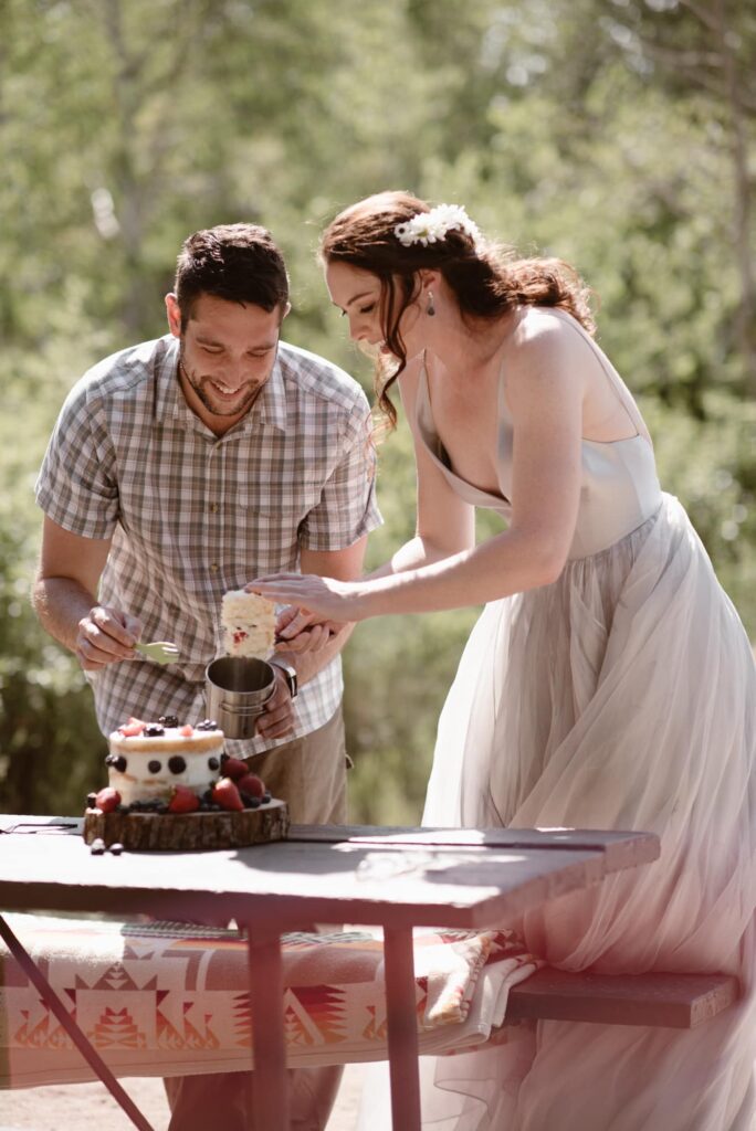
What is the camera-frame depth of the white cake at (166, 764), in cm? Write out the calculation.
Edges: (107, 764), (221, 764)
Physical size across the view: about 19.1 cm
Size in pixels = 221 - 107 = 114 px
Focal length: about 2980 px
Depth = focal length * physical size / size in pixels = 2980 * 19.1 / 114 = 499.3 cm
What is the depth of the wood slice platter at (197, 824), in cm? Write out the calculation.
Edges: (82, 833), (289, 824)
Physical size across the view: about 34.1 cm
Size in pixels = sqrt((289 - 82)^2 + (833 - 824)^2) = 207 px
Depth = focal length * physical size / size in pixels = 2980 * 34.1 / 207 = 490.9 cm
